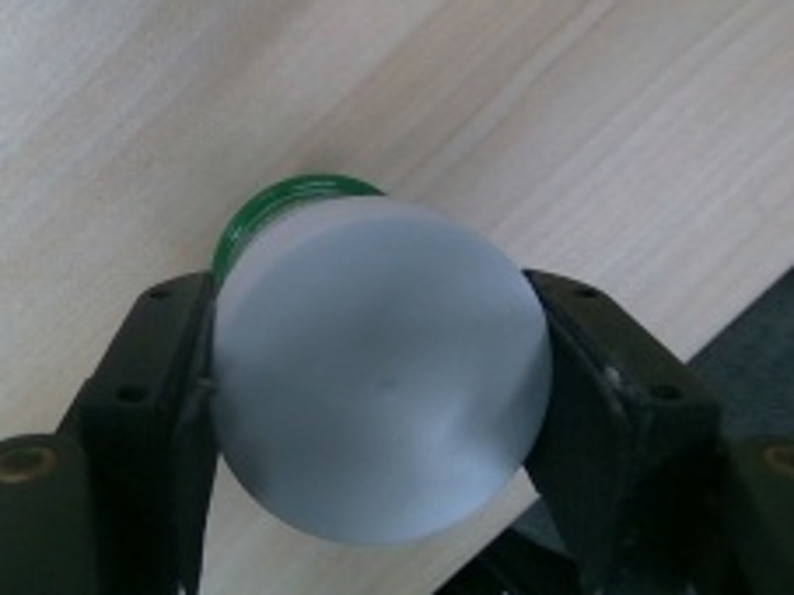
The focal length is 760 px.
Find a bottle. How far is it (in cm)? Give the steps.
Position in the image: (379, 337)
Edges: (383, 197), (383, 544)
Size in pixels = 544 − 197 = 347 px
True size ≈ 4.1 cm
Distance from the camera = focal length × true size / size in pixels = 760 × 4.1 / 347 = 9.0 cm
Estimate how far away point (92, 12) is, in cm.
14.8
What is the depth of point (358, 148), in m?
0.17
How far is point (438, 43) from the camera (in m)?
0.16
